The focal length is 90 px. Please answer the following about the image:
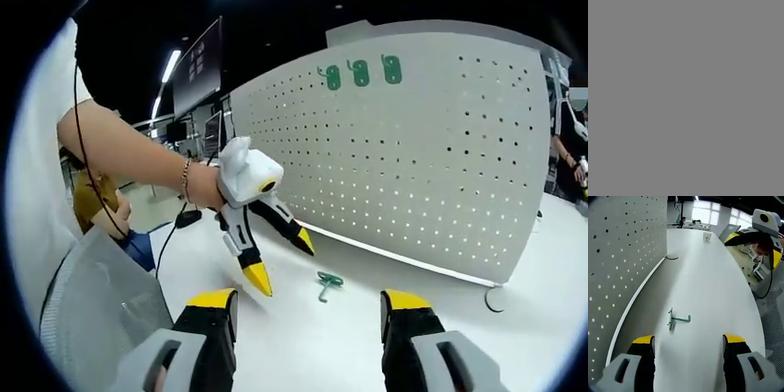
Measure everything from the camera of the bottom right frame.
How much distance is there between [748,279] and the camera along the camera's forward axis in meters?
1.572

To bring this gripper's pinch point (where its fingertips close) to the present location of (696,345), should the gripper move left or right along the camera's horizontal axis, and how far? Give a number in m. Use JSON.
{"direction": "right", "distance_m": 0.018}

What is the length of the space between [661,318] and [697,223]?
13.097 ft

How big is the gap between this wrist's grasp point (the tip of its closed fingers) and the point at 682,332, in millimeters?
38

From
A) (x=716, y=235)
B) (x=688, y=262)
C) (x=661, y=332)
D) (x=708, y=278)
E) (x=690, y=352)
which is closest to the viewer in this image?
(x=690, y=352)

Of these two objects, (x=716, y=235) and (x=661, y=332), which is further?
(x=716, y=235)

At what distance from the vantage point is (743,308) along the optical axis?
0.196 m

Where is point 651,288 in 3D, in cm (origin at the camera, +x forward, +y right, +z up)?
(22.7, -9.7, 1.4)

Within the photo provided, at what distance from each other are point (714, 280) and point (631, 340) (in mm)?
280

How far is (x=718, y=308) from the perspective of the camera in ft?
0.640

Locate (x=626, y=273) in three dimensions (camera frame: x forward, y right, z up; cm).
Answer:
(15.3, -13.0, 4.5)

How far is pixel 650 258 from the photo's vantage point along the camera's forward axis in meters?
0.241

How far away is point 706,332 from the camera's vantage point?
15.5 centimetres

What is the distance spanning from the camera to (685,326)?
0.536ft

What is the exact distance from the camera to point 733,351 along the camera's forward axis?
0.061m

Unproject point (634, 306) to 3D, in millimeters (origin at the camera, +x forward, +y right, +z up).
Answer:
(184, -126, -31)

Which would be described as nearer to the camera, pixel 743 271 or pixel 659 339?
pixel 659 339

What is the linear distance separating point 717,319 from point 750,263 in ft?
10.919

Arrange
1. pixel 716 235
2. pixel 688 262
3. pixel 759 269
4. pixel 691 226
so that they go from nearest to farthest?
1. pixel 688 262
2. pixel 716 235
3. pixel 759 269
4. pixel 691 226

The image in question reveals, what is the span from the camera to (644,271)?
22.7 centimetres

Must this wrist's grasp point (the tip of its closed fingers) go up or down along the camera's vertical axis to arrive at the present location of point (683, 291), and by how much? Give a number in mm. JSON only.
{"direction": "up", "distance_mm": 59}

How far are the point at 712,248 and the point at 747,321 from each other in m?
0.507

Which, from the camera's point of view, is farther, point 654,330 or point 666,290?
point 666,290

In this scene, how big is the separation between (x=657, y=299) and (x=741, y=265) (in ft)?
8.733

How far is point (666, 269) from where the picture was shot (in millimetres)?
292

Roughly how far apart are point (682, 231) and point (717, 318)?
54.58 inches

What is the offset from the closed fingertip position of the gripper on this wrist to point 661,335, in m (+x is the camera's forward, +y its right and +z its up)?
(0.024, -0.047, -0.026)
